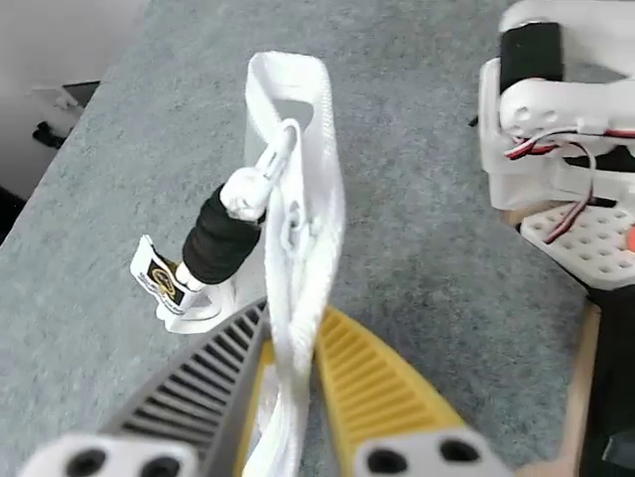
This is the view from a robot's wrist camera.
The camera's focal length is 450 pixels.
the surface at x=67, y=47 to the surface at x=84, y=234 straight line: 1034 mm
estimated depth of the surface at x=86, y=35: 1174 mm
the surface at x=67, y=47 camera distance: 1228 mm
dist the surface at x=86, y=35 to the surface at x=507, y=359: 1283 mm
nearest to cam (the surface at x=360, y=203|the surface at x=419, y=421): The surface at x=419, y=421
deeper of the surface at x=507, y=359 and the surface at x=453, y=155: The surface at x=453, y=155
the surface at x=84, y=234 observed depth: 435 mm
